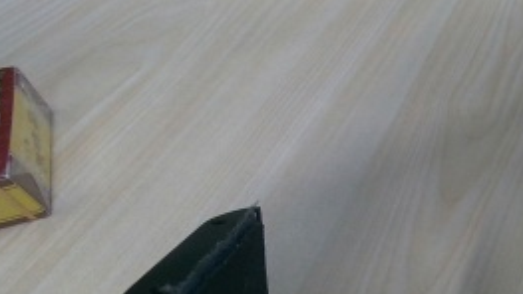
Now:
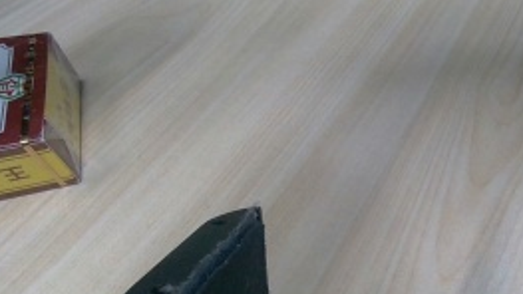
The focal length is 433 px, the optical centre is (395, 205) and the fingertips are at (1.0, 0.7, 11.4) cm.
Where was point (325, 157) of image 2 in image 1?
[296, 179]
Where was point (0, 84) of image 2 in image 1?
out of view
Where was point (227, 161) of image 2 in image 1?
[198, 187]
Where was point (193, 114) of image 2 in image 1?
[165, 141]
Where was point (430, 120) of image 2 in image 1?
[401, 137]
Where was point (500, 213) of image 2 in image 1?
[470, 229]
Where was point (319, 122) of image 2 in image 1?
[290, 143]
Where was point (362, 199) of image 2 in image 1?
[333, 220]
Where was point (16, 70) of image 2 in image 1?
out of view
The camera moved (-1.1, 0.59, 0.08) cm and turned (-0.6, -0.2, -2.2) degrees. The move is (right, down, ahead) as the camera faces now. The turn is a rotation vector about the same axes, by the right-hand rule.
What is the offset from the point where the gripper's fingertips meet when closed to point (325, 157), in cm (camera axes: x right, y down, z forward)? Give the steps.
In image 1: (296, 179)
Lens distortion: small
Corrected for the turn = (296, 179) rotated by (0.6, 0.2, 2.2) degrees = (299, 171)
Shift in x = 299 − 325 = -26 px
Pixels from centre = 299 − 395 = -96 px
Depth = (focal length × move right − pixels from centre × move ahead) / shift = (433 × (-1.1) − (-96) × 0.08) / (-26) = (-476.3 − (-7.68)) / (-26) = -468.62 / (-26) = 18.0 cm
Right of the camera = (x − centre x) × depth / focal length = (325 − 395) × 18.0 / 433 = -2.9 cm
Down from the camera = (y − centre y) × depth / focal length = (157 − 205) × 18.0 / 433 = -2.0 cm
From the fingertips = (right, down, depth) − fingertips = (-2.9, -2.0, 18.0) − (1.0, 0.7, 11.4) = (-3.9, -2.7, 6.6) cm
Between the fingers? no
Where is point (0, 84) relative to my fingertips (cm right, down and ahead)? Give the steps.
In image 1: out of view, so can't triangulate
Depth ≈ 15.1 cm
Right of the camera = (x − centre x) × depth / focal length = (0 − 395) × 15.1 / 433 = -13.8 cm
Down from the camera = (y − centre y) × depth / focal length = (84 − 205) × 15.1 / 433 = -4.2 cm
From the fingertips = (right, down, depth) − fingertips = (-13.8, -4.2, 15.1) − (1.0, 0.7, 11.4) = (-14.8, -4.9, 3.7) cm
Between the fingers? no
